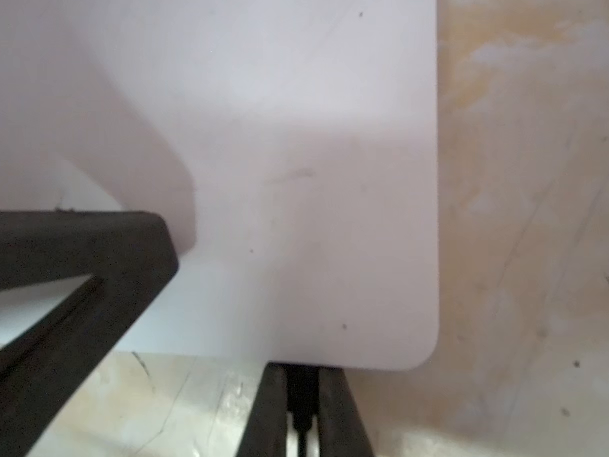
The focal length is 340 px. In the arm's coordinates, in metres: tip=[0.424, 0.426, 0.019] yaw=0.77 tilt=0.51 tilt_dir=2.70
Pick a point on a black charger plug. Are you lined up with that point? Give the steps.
Black charger plug: pixel (302, 394)
Spot straight below the gripper: (301, 390)
Offset right in the picture ≈ 0.001 m
Offset up in the picture ≈ 0.003 m
Picture right, in the arm's axes = (cos(yaw), sin(yaw)) = (cos(0.77), sin(0.77)) = (0.718, 0.696)
Picture up, in the arm's axes = (-sin(yaw), cos(yaw)) = (-0.696, 0.718)
Move = offset right × picture right + offset up × picture up = 0.001 × (0.718, 0.696) + 0.003 × (-0.696, 0.718) = (-0.001, 0.003) m
Goal = tip + move = (0.424, 0.426) + (-0.001, 0.003) = (0.423, 0.429) m
Distance to move = √((-0.001)² + 0.003²) = 0.003 m
Lined up (within 0.02 m)? 0.003 < 0.02, so yes
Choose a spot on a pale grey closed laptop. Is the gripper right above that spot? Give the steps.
Pale grey closed laptop: pixel (284, 112)
Spot straight below the gripper: (301, 390)
Offset right in the picture ≈ -0.003 m
Offset up in the picture ≈ 0.071 m
Picture right, in the arm's axes = (cos(yaw), sin(yaw)) = (cos(0.77), sin(0.77)) = (0.718, 0.696)
Picture up, in the arm's axes = (-sin(yaw), cos(yaw)) = (-0.696, 0.718)
Move = offset right × picture right + offset up × picture up = -0.003 × (0.718, 0.696) + 0.071 × (-0.696, 0.718) = (-0.052, 0.049) m
Goal = tip + move = (0.424, 0.426) + (-0.052, 0.049) = (0.372, 0.475) m
Distance to move = √((-0.052)² + 0.049²) = 0.071 m
Lined up (within 0.02 m)? 0.071 ≥ 0.02, so no
